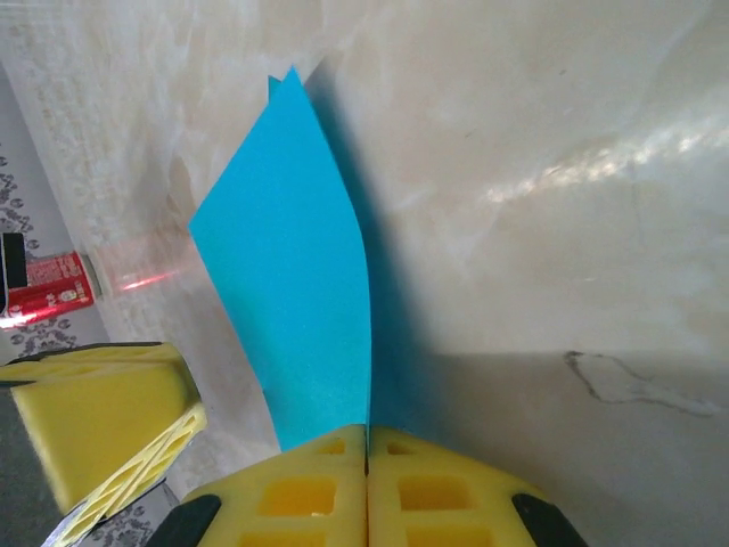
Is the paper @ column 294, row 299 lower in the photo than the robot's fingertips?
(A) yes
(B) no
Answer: B
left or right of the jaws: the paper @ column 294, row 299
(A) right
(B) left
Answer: B
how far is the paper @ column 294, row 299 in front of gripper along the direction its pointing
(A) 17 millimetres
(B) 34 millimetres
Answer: B
